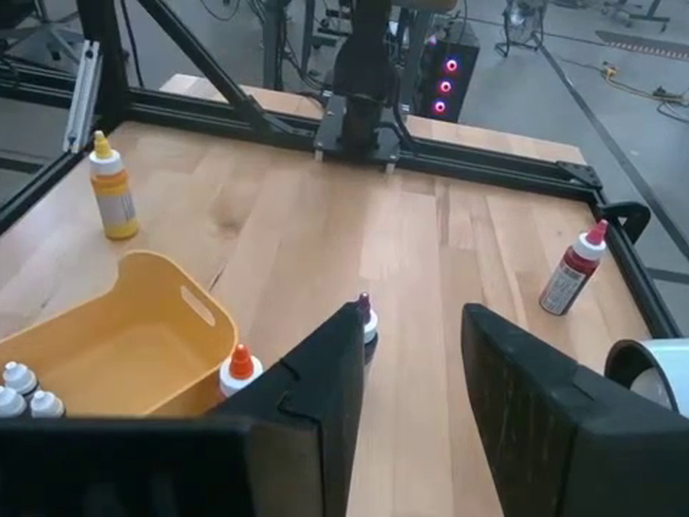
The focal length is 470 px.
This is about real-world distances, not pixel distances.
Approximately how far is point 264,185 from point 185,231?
133 millimetres

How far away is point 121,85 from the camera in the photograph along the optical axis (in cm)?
67.7

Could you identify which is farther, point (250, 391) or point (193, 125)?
point (193, 125)

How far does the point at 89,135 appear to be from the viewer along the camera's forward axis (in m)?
0.66

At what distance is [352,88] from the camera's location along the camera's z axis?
2.023 ft

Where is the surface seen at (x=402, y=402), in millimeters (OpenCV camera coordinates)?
(51, 125, 403)

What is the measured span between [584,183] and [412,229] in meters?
0.31

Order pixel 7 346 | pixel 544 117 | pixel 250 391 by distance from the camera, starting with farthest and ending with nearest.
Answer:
pixel 544 117 > pixel 7 346 > pixel 250 391

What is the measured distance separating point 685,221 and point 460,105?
136.8 centimetres

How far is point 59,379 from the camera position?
376 millimetres

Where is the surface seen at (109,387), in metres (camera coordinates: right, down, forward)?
(-0.186, 0.102, 0.378)

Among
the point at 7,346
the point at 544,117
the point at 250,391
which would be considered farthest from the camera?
the point at 544,117

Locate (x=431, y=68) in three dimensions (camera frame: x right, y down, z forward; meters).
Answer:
(0.495, -1.080, 2.615)

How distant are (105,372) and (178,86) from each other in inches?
22.33

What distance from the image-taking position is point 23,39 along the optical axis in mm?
2768

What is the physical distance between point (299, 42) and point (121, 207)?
2774 millimetres

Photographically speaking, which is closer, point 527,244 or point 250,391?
point 250,391

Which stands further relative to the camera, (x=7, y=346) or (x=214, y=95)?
(x=214, y=95)

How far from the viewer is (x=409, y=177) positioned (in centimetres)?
68.8

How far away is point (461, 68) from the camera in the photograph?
2567 millimetres

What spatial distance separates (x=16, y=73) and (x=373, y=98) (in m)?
0.55

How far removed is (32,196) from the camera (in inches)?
21.53

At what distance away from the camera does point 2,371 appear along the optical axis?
0.35 metres
